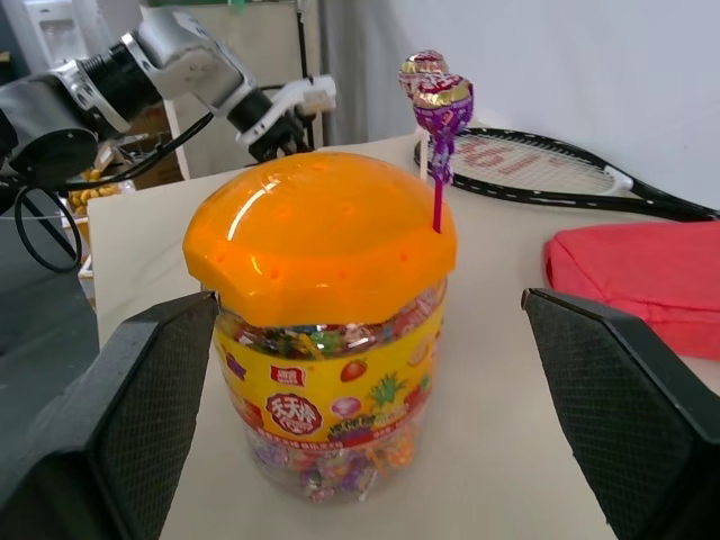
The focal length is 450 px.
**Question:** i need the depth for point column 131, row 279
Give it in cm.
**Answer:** Approximately 50.0cm

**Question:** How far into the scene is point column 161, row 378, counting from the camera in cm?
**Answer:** Approximately 7.1cm

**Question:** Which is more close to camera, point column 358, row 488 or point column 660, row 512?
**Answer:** Point column 660, row 512

